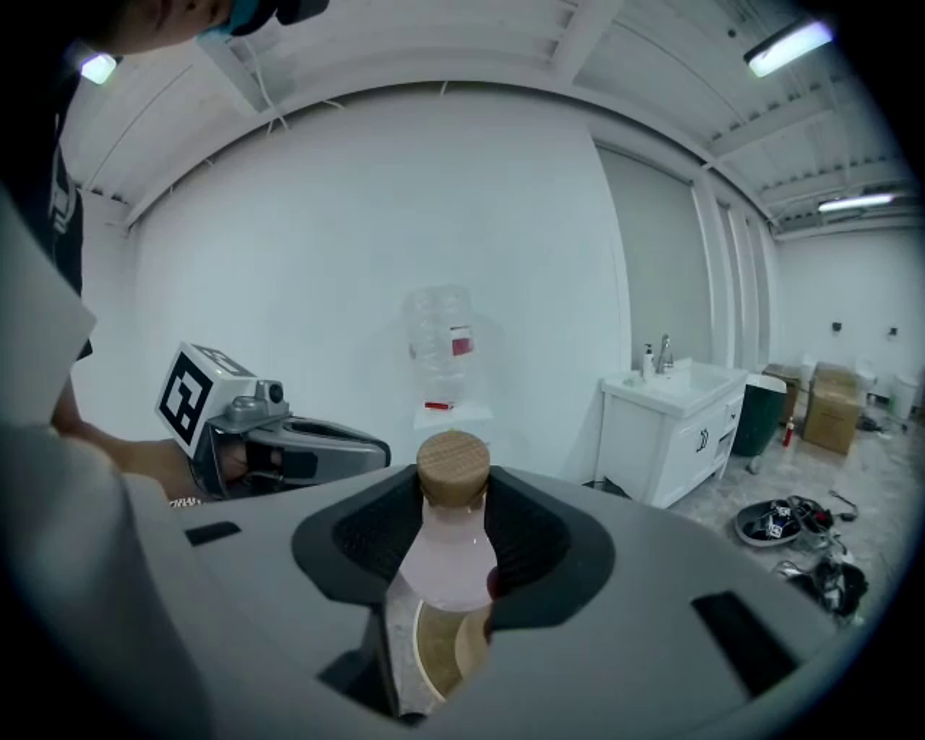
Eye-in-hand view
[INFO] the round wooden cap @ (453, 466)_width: 33 millimeters
